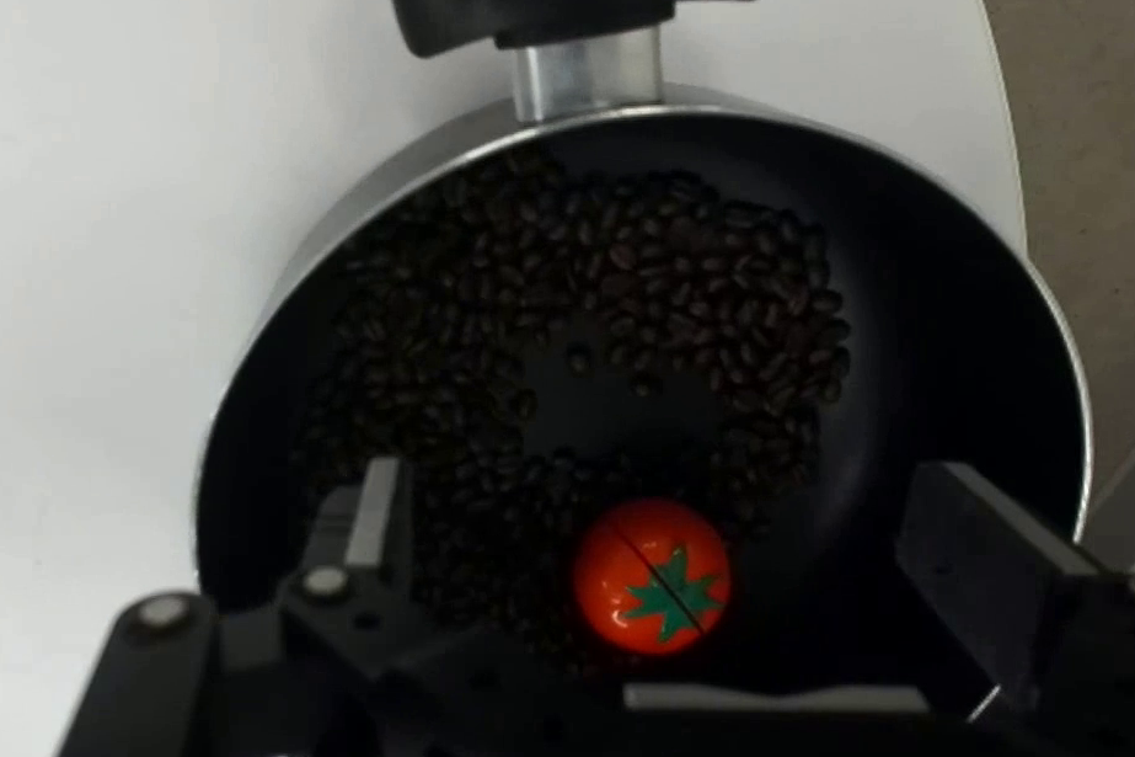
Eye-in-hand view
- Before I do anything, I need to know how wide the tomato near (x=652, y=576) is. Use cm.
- About 5.9 cm
